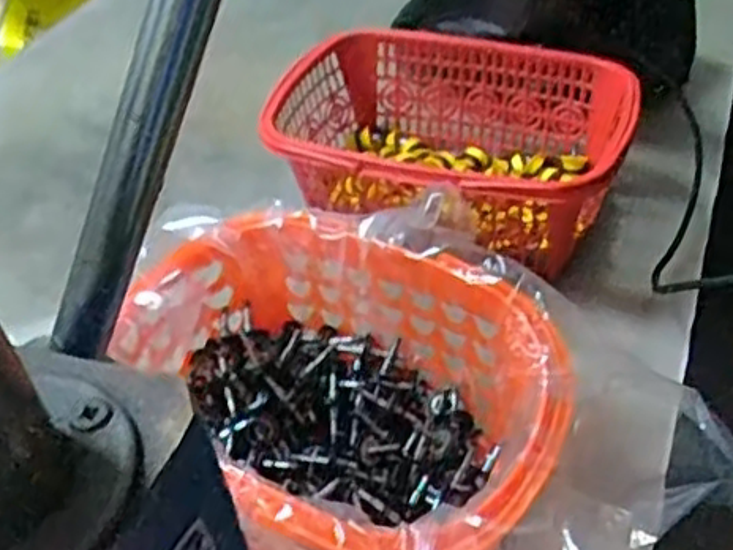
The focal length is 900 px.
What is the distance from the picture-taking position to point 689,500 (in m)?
0.510

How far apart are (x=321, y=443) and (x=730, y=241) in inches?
45.52

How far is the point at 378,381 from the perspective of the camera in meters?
0.583

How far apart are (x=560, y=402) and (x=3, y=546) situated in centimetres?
35.4

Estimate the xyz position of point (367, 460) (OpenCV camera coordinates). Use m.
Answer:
(0.001, 0.113, 0.550)

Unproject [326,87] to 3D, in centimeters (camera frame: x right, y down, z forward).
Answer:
(-3.5, -16.6, 79.4)

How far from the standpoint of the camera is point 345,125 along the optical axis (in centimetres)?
81.3

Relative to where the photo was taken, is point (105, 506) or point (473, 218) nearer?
point (105, 506)

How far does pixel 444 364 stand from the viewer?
57.2 centimetres

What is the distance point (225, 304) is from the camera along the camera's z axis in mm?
605

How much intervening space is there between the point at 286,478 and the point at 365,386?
7.8cm

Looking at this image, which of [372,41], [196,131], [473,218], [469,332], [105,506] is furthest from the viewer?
[196,131]

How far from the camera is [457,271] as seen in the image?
1.727 feet

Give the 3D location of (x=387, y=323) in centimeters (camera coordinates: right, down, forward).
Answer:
(1.4, 3.1, 58.4)

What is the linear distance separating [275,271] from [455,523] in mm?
233

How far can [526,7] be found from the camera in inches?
33.82

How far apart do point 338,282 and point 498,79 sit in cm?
29.0

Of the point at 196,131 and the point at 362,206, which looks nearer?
the point at 362,206

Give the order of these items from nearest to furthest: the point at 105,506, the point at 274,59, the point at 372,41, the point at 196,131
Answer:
the point at 105,506 < the point at 372,41 < the point at 196,131 < the point at 274,59

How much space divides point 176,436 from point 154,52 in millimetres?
75

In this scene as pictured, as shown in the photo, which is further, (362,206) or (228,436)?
(362,206)

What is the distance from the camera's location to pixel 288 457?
0.554m

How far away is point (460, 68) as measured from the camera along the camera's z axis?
2.550ft
